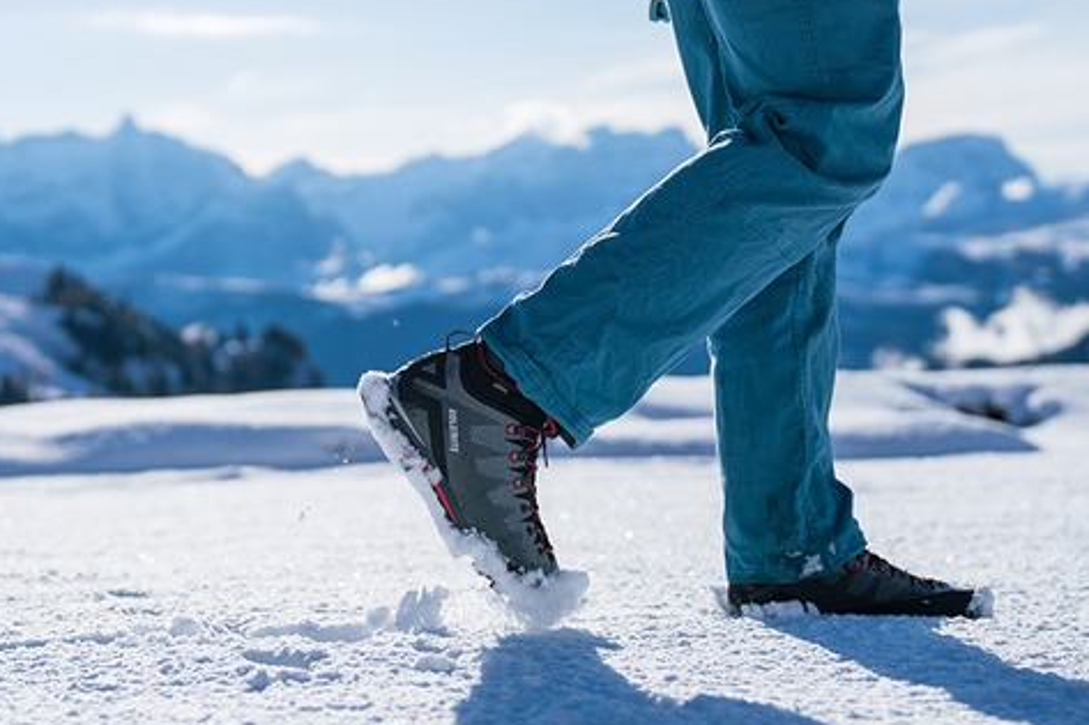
Estimate depth: the teal pants at pixel column 737, row 224. Give it in m.
1.74 meters

how far away is the hiking boot at pixel column 862, row 592 from the teal pants at pixel column 737, row 224
Give it in m.
0.49 meters

What's the depth of the hiking boot at pixel column 862, row 592 in this frame in m?
1.91 meters

Estimate how far the spot at pixel column 526, row 617 lies from the spot at pixel column 825, row 562 in the physical scene. Give it in m.
0.39 meters

Estimate the distance from the camera to the spot at pixel column 813, row 40. Give it in m.
1.78 meters

For this image, determine the depth of the spot at pixel column 470, row 528. Give it in m.
1.78 meters

Depth to the spot at pixel column 526, row 617, please. Give it in m.
1.78 meters

What distance separates the spot at pixel column 825, row 562 from the camera in m?
1.91 meters

